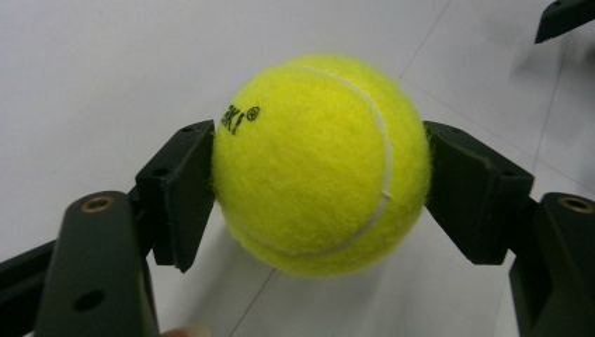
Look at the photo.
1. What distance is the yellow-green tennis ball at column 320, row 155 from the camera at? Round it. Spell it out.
six centimetres
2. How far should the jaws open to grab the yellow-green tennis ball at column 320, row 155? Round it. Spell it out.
five centimetres
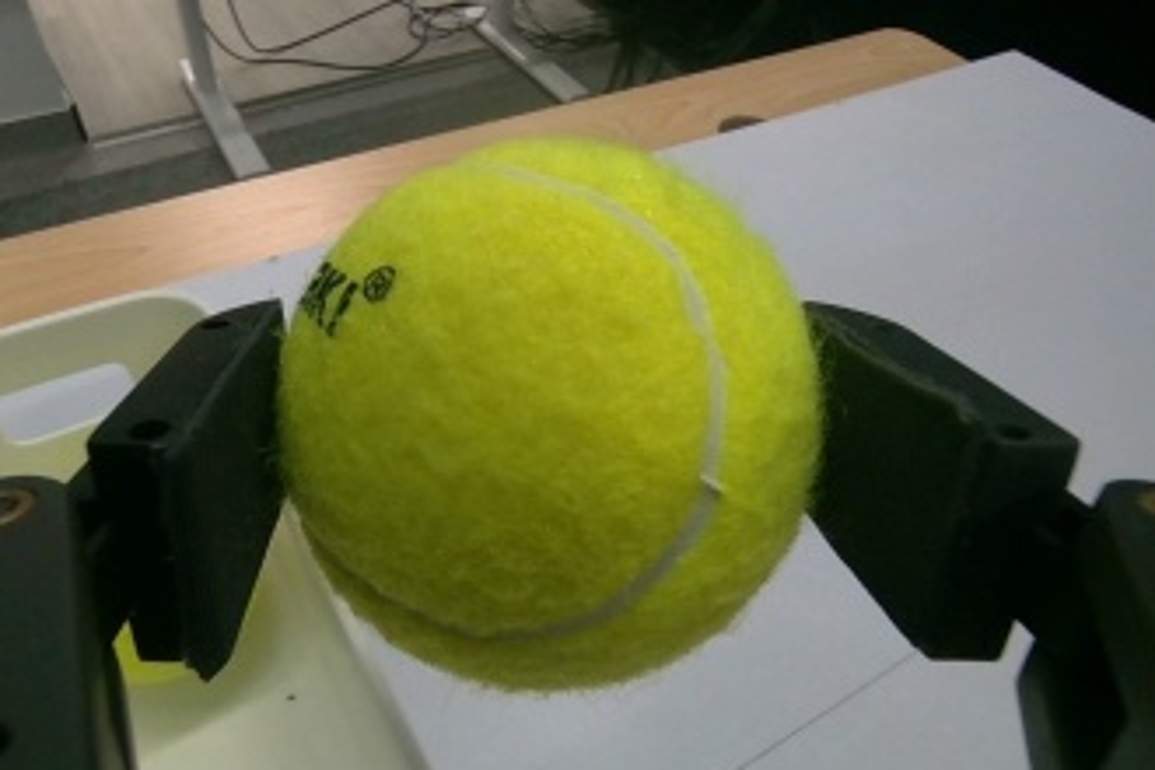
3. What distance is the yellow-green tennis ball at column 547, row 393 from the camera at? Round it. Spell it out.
six centimetres
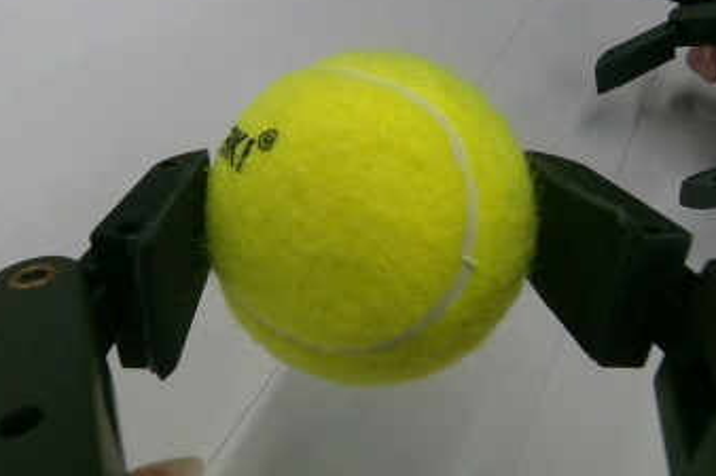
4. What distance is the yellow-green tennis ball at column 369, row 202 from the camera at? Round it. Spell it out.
six centimetres
